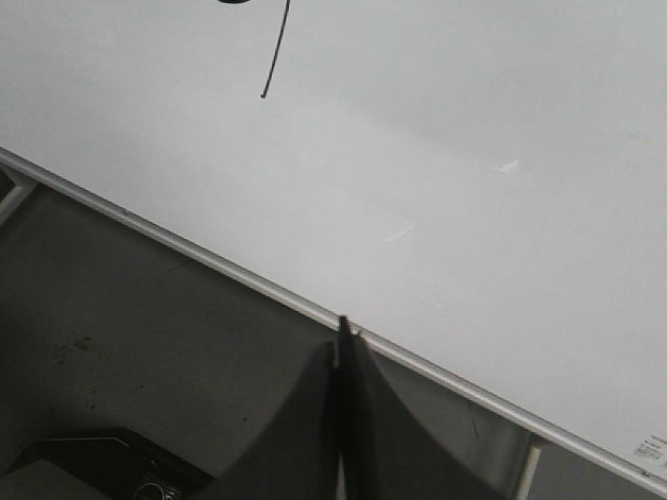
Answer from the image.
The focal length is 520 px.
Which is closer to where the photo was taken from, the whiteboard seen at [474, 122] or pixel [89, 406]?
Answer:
whiteboard seen at [474, 122]
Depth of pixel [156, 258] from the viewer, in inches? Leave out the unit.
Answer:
50.2
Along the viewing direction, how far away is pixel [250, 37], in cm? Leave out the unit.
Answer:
39.2
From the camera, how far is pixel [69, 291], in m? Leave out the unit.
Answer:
1.240
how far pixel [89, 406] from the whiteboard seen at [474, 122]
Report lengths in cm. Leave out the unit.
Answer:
107.7
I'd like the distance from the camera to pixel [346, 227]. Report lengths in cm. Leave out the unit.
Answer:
44.2
